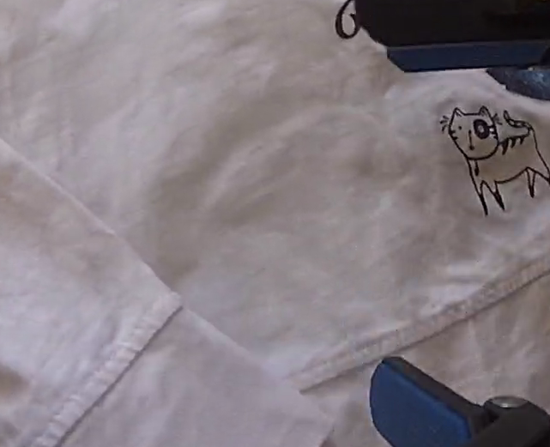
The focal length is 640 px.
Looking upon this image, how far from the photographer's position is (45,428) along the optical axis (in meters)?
0.151

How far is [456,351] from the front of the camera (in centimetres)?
21.5

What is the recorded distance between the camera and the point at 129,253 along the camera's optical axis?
186 millimetres

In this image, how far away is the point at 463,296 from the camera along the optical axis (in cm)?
22.1

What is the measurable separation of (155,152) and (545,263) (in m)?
0.156

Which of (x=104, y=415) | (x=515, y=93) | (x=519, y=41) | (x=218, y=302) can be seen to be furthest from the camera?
(x=515, y=93)

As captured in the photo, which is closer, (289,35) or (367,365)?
(367,365)

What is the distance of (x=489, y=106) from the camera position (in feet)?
0.823

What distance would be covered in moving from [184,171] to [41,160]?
45 millimetres

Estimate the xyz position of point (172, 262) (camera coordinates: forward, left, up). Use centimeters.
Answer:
(19.1, 3.1, -1.2)

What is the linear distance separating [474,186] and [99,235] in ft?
0.466

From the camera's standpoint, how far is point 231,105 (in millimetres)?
210

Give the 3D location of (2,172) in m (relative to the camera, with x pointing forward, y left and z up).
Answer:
(0.179, 0.081, 0.015)

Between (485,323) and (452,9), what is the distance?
0.137 metres

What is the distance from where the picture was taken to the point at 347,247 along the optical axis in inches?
8.38

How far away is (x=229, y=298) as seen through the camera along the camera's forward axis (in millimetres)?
194

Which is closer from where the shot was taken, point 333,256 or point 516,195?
point 333,256

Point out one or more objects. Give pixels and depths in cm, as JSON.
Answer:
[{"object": "white shirt", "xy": [103, 44], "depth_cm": 20.4}]
